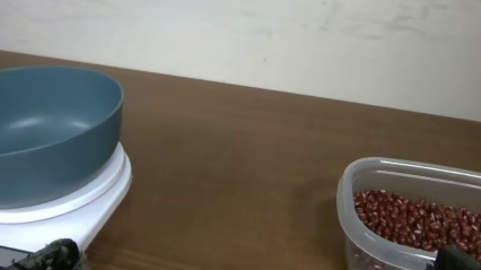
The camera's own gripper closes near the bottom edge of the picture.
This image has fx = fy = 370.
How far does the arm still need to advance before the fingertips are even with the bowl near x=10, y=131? 26.2 centimeters more.
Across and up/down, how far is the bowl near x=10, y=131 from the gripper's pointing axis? The gripper should go 25.6 centimeters left and 8.7 centimeters down.
